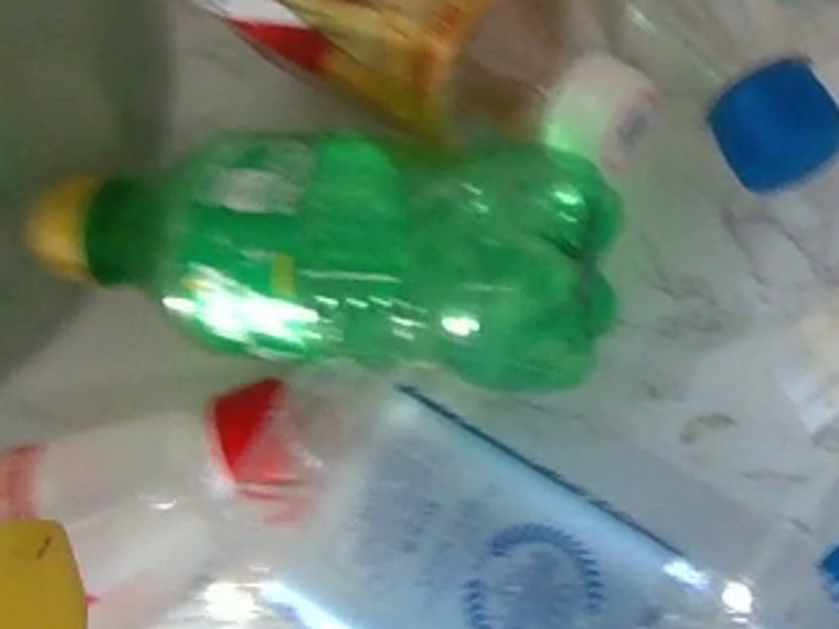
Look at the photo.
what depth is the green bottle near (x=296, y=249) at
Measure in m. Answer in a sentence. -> I'd estimate 0.250 meters.
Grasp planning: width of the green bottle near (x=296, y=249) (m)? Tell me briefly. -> About 0.056 meters, judging by the image.
